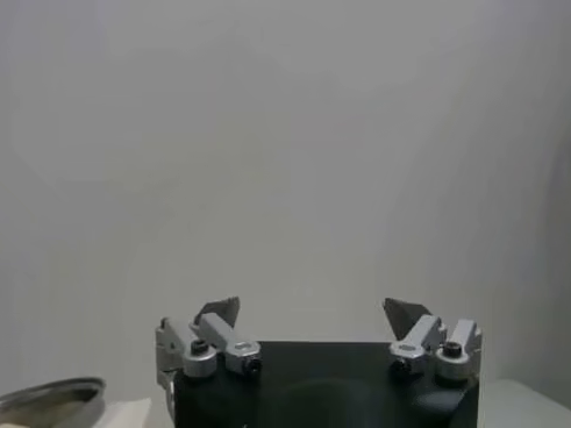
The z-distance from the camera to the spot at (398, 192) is 67.1 cm.
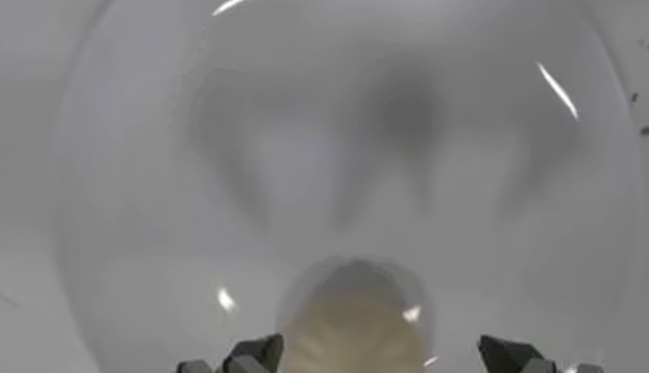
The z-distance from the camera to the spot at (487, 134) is 29.4 cm.
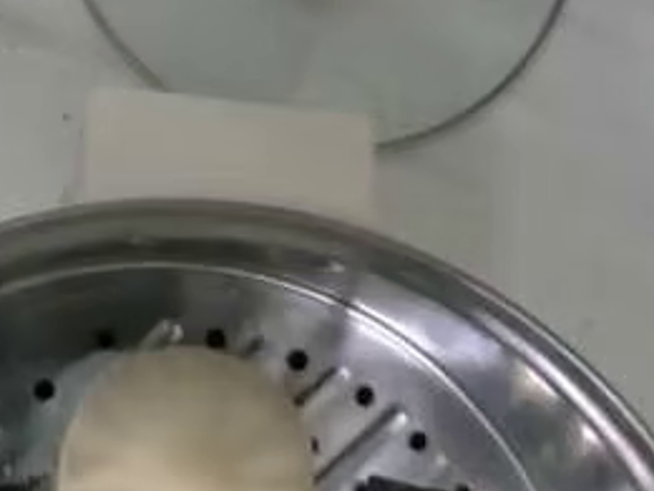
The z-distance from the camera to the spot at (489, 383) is 25.9 cm.
